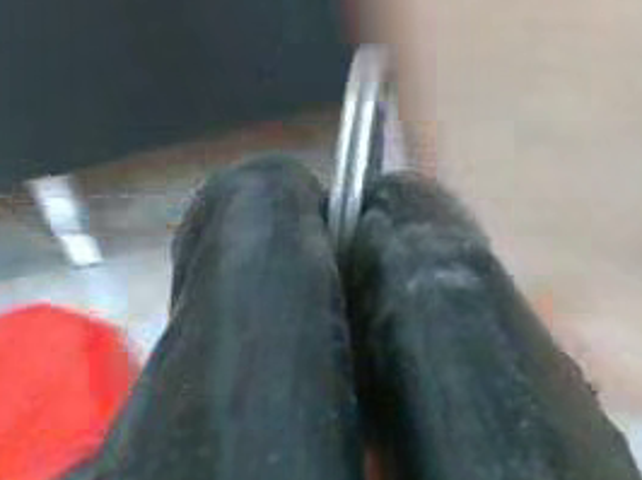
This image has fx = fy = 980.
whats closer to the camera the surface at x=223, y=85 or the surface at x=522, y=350 the surface at x=522, y=350
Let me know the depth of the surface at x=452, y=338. about 2.6in
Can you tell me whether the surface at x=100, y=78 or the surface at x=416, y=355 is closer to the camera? the surface at x=416, y=355
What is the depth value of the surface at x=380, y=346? about 2.7in
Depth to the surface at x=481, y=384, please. about 2.5in
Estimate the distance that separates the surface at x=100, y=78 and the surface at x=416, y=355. about 36.7in
